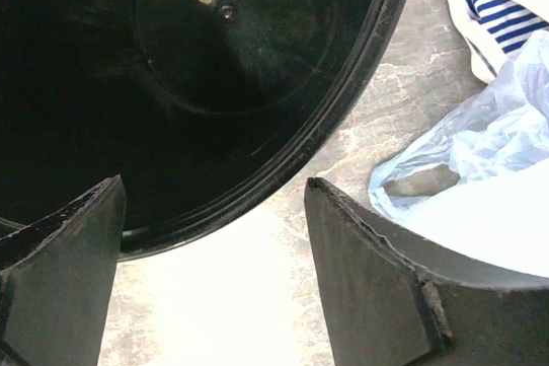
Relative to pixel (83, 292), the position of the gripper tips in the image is higher.
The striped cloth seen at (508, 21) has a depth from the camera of 32.2 centimetres.
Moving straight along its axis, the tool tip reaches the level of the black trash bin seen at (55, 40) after 11.7 centimetres.
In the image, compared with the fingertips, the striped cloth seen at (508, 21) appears higher.
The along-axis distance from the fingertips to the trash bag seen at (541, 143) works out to 6.7 centimetres.
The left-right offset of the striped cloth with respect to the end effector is 21.7 centimetres right.
